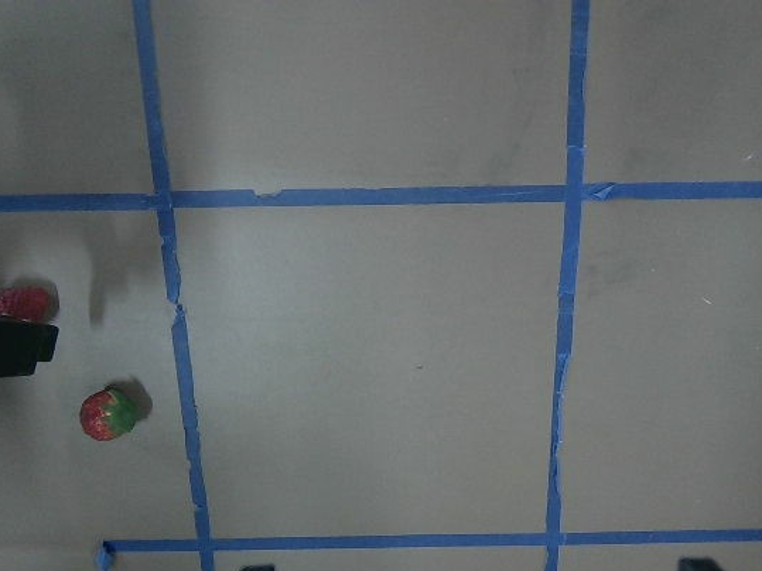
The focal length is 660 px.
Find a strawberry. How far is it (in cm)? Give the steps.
Location: (108, 416)
Endpoints: (97, 394), (118, 435)
Size in the image = √((118 − 97)² + (435 − 394)²) = 46 px
Actual size ≈ 2.9 cm
Distance = focal length × actual size ÷ size in the image = 660 × 2.9 ÷ 46 = 41.6 cm
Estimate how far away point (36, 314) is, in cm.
39.4
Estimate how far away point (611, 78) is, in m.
0.369
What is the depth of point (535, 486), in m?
0.446
